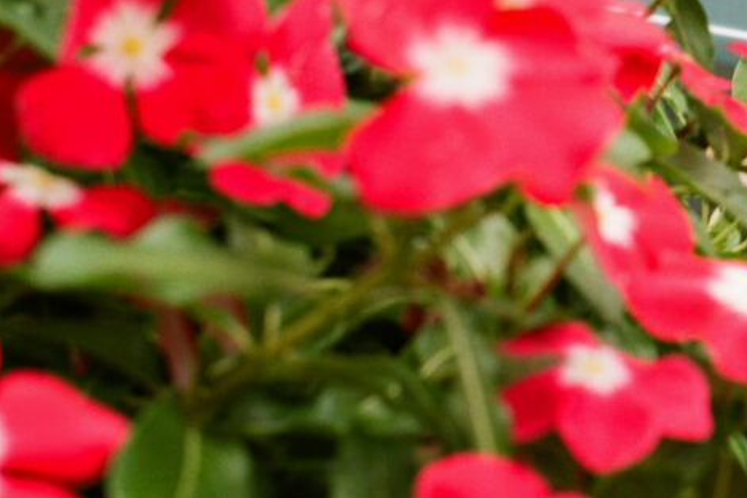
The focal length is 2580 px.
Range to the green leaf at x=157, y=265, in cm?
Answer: Depth: 38 cm.
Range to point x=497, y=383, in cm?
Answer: Depth: 41 cm.
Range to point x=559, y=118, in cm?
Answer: Depth: 38 cm.
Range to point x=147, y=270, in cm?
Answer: Depth: 38 cm.
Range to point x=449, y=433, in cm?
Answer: Depth: 41 cm.
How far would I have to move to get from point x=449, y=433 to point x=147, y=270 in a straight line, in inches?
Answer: Somewhere around 2 in.
